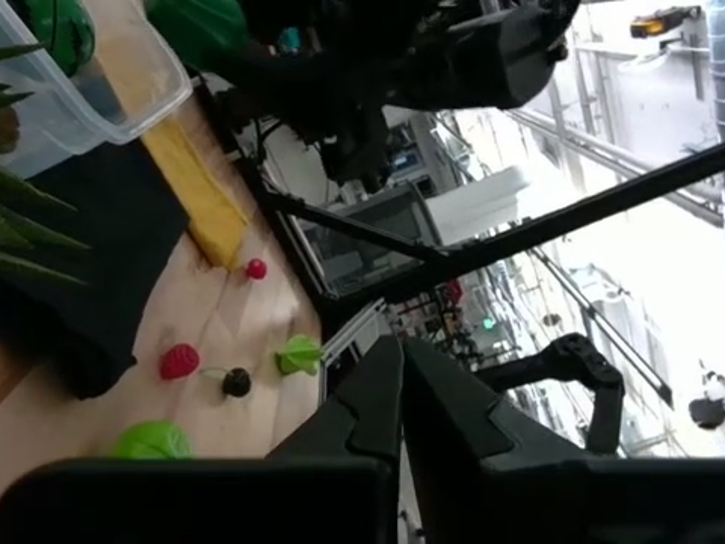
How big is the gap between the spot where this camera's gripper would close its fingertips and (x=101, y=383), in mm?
224

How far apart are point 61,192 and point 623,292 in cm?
498.2

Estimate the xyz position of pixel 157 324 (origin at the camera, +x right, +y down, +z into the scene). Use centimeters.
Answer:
(-15.8, 4.0, 37.7)

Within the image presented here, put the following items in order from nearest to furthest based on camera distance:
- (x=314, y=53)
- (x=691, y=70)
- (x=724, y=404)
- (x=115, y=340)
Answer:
1. (x=115, y=340)
2. (x=314, y=53)
3. (x=691, y=70)
4. (x=724, y=404)

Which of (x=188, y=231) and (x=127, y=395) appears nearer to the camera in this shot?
(x=127, y=395)

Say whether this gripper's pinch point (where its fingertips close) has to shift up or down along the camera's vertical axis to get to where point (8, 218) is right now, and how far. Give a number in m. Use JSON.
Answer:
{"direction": "up", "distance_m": 0.035}

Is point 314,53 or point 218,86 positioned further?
point 218,86

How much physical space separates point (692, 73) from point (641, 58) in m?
0.441

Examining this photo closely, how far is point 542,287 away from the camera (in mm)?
4801

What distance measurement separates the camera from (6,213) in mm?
138

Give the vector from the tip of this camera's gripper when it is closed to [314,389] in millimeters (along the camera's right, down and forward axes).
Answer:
(-76, 140, 562)

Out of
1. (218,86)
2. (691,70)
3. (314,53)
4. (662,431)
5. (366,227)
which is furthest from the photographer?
(662,431)

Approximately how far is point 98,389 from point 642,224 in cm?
458.7

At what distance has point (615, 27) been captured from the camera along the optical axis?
3779mm

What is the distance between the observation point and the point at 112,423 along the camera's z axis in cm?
29.1

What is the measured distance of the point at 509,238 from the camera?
81.8 centimetres

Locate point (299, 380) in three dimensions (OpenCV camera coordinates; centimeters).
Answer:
(-8.0, 13.8, 62.8)

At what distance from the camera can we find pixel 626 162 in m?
4.184

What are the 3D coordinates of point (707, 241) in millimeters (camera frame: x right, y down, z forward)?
(2500, -224, 3513)

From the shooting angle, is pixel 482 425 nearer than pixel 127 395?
Yes

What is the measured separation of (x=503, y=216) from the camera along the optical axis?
4.201 metres

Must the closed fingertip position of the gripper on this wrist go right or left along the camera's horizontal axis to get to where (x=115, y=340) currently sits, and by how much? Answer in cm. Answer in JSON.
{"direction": "left", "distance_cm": 15.0}

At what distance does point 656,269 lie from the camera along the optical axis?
411.0 cm

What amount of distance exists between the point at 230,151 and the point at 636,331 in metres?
4.716

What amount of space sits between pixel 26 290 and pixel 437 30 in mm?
292

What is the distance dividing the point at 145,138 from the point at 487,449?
0.485m

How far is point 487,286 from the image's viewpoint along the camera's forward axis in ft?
16.129
